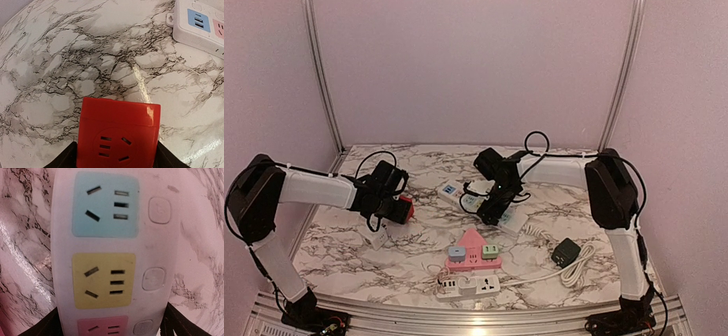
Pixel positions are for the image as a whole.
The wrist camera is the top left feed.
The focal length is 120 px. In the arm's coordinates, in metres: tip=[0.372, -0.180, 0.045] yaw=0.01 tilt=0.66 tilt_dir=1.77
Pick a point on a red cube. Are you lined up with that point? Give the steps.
Red cube: pixel (119, 136)
Where the gripper would land if it went straight down: (115, 147)
Error right in the image ≈ 0.006 m
Error up in the image ≈ 0.015 m
Image right, in the arm's axes = (cos(yaw), sin(yaw)) = (cos(0.01), sin(0.01)) = (1.000, 0.010)
Image up, in the arm's axes = (-sin(yaw), cos(yaw)) = (-0.010, 1.000)
Move = error right · image right + error up · image up = 0.006 · (1.000, 0.010) + 0.015 · (-0.010, 1.000) = (0.006, 0.015) m
Target = tip + move = (0.372, -0.180) + (0.006, 0.015) = (0.378, -0.165) m
Length of the move = √(0.006² + 0.015²) = 0.016 m
Lined up (within 0.02 m)? 0.016 < 0.02, so yes
